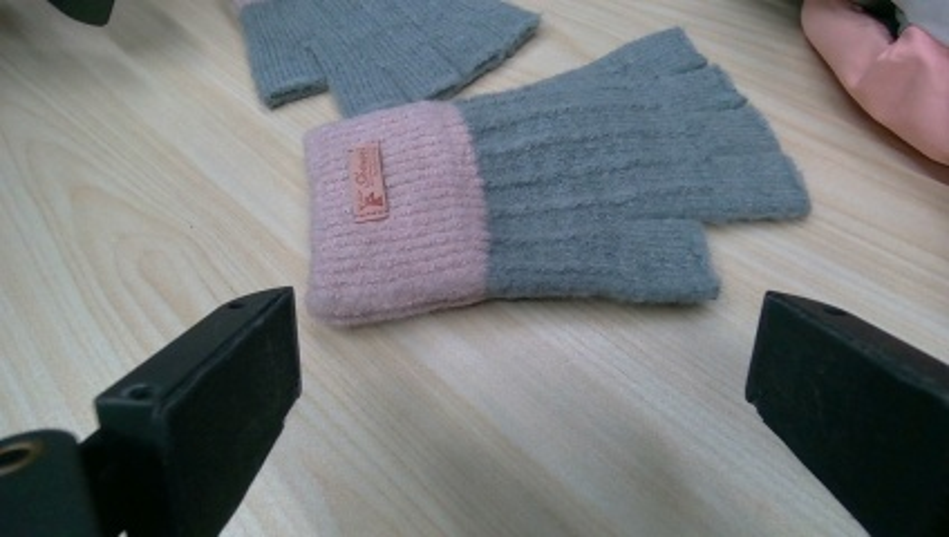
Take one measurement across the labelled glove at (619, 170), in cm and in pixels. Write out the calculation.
Actual size ≈ 15.7 cm
Opposite edges: (311, 191), (789, 159)
Size in pixels = sqrt((789 - 311)^2 + (191 - 159)^2) = 479 px
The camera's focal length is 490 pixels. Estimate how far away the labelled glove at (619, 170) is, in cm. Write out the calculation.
Distance from the camera = focal length * actual size / size in pixels = 490 * 15.7 / 479 = 16.1 cm
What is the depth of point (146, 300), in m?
0.16
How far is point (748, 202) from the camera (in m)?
0.15
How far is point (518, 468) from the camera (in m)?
0.12
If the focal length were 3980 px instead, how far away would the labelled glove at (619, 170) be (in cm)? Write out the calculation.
Distance from the camera = focal length * actual size / size in pixels = 3980 * 15.7 / 479 = 130.5 cm
